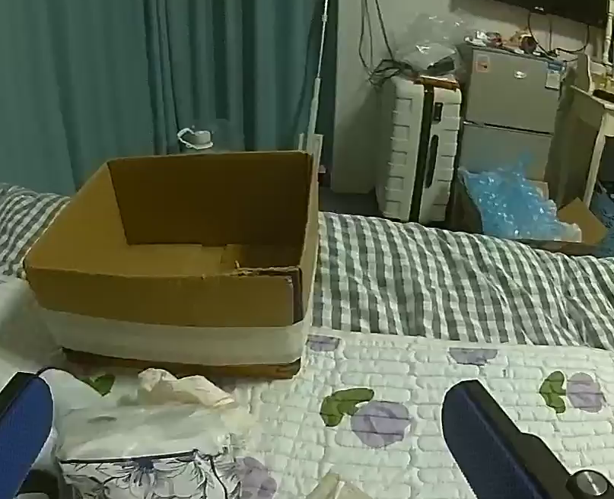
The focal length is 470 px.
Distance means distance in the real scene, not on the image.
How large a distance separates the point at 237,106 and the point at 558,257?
1.914m

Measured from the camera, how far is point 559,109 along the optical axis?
183.5 cm

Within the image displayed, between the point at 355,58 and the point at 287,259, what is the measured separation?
1.762m

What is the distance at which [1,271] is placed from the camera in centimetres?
45.9

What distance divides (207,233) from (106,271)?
0.378 ft

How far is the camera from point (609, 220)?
171.1 centimetres

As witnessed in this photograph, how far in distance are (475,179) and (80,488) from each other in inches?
62.41

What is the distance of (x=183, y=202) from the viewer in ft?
1.561

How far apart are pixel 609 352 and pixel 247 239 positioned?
0.407 meters

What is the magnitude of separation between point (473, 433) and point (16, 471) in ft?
0.320

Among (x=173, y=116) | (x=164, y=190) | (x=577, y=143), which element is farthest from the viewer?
(x=173, y=116)

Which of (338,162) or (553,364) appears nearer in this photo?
(553,364)

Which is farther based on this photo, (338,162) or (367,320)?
(338,162)

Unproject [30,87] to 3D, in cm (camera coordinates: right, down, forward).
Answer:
(-88.5, -53.1, 126.9)

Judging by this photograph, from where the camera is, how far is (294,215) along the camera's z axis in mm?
482

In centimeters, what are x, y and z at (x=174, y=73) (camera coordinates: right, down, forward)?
(-63.2, -86.5, 211.9)

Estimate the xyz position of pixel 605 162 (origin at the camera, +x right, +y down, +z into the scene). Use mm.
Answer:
(1437, -399, 1886)

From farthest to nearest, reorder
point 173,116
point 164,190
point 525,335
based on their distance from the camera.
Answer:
1. point 173,116
2. point 164,190
3. point 525,335

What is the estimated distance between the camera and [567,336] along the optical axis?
0.439m

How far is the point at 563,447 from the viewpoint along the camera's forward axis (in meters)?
0.309

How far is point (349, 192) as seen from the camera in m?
2.299

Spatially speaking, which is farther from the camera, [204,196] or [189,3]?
[189,3]

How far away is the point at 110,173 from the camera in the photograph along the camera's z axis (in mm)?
456
